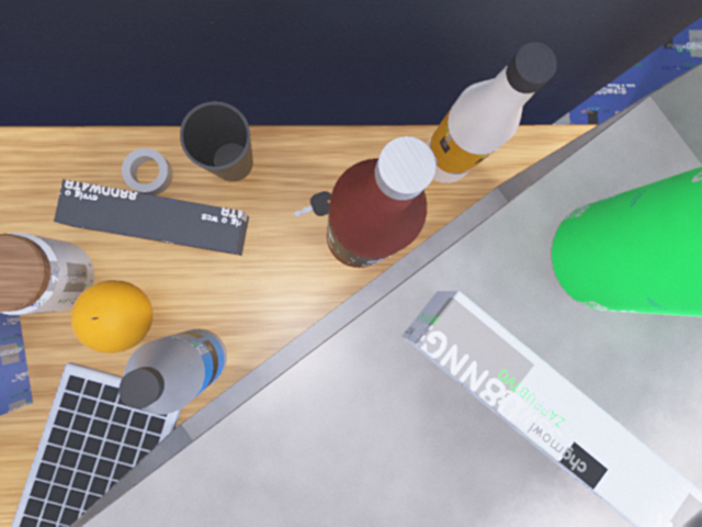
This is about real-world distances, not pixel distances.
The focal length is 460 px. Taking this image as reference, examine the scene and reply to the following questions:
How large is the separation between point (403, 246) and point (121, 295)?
0.966 ft

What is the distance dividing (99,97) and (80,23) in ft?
0.884

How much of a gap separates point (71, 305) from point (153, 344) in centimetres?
16.6

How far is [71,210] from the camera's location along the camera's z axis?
0.478 m

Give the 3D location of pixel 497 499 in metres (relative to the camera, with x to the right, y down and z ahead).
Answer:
(0.086, 0.138, 0.268)

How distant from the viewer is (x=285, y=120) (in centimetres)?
106.6

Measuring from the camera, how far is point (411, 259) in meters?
0.530

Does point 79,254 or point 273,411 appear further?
point 79,254

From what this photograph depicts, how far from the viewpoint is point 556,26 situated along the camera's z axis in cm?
71.4

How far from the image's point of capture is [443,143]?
0.459 m

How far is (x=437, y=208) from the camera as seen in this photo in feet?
1.794

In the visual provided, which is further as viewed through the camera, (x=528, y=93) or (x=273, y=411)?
(x=528, y=93)

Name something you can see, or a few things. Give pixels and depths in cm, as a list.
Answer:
- box (552,413): 22.8 cm
- bottle (488,113): 37.9 cm
- key (317,204): 53.4 cm

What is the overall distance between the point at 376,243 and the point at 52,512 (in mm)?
457

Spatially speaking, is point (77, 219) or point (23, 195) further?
point (23, 195)

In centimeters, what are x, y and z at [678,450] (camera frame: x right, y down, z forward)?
(19.9, 11.4, 27.8)

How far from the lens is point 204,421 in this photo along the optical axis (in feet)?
1.650

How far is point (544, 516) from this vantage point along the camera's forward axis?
0.270 m
